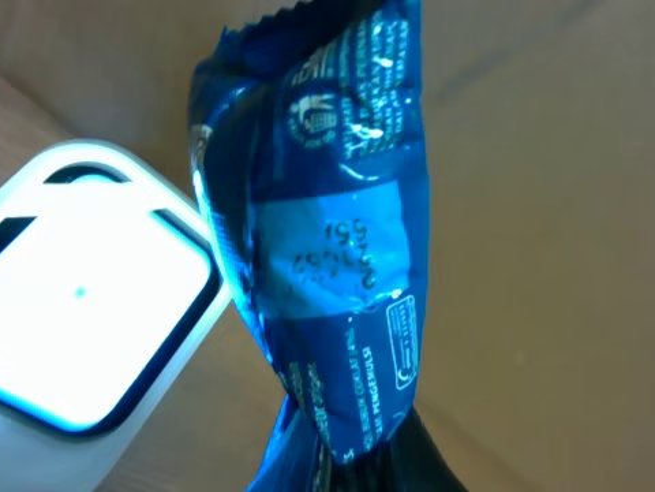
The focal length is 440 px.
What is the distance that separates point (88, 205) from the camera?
16.6cm

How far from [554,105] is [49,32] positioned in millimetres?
243

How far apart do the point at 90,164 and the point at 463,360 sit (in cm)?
28.4

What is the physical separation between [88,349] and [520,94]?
0.19 metres

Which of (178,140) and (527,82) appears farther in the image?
(178,140)

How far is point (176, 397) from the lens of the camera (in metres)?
0.25

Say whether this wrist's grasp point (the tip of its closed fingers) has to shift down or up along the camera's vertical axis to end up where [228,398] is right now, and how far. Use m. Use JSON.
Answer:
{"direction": "down", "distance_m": 0.056}

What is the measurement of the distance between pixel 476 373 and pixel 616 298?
0.14 m

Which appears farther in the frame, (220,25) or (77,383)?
(220,25)

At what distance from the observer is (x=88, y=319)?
164 millimetres

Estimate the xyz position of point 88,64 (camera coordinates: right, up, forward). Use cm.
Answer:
(-12.5, 9.5, 23.8)

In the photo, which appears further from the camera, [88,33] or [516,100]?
[88,33]

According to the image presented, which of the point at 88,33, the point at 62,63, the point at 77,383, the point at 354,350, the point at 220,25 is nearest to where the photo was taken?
the point at 354,350

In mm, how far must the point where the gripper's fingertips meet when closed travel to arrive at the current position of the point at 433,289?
202

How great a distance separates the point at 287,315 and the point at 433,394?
0.36 meters

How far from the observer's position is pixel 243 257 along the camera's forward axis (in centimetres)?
6.2

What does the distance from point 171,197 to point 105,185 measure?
0.91 inches

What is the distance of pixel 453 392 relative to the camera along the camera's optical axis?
1.263 ft

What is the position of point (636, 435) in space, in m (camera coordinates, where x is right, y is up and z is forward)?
(0.253, -0.155, 0.343)

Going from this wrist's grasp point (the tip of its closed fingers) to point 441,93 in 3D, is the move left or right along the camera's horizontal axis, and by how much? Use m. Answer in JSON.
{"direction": "right", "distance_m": 0.043}

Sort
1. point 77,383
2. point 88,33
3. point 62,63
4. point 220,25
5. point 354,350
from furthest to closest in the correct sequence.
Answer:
1. point 62,63
2. point 88,33
3. point 220,25
4. point 77,383
5. point 354,350

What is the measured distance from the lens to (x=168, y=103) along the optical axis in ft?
0.78

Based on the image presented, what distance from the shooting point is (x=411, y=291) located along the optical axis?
2.40 inches

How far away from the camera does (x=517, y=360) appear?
31.6cm

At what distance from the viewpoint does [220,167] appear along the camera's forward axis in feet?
0.20

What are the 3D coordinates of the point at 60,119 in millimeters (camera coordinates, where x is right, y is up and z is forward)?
(-147, 70, 253)

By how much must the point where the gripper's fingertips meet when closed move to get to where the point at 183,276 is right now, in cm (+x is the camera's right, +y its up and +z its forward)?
(-6.3, 2.2, 8.7)
